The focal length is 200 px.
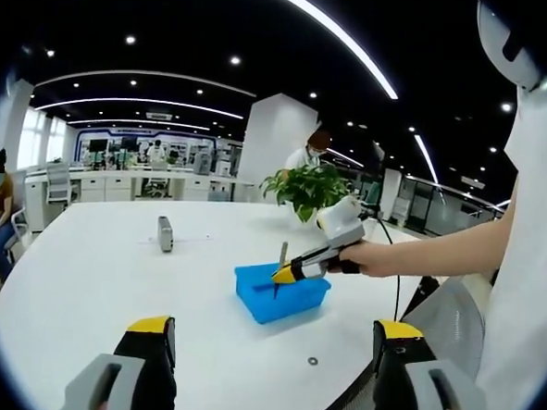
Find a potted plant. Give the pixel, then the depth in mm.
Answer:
(307, 189), 791 mm

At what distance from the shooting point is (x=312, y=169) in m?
0.880

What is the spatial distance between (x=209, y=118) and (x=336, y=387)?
6242 mm

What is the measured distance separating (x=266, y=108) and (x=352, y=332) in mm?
3787

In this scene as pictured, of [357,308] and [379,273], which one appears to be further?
[357,308]

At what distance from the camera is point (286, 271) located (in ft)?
1.052

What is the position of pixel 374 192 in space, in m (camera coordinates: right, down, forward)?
(1.154, -0.172, 2.033)

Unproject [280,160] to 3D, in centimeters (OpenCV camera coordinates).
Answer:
(12.6, -77.3, 333.4)

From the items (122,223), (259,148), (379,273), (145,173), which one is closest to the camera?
(379,273)

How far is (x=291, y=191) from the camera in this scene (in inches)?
33.50

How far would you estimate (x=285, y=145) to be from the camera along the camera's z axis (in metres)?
3.335

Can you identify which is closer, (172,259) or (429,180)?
(172,259)

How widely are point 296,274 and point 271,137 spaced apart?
315.7 cm

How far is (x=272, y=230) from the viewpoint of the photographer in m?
0.827

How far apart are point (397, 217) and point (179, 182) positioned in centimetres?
565.9

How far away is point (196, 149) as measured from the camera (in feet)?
18.469

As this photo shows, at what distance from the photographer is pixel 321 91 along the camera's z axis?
9.813ft

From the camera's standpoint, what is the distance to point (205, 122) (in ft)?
17.901

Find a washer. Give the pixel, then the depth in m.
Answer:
(312, 361), 0.215 m
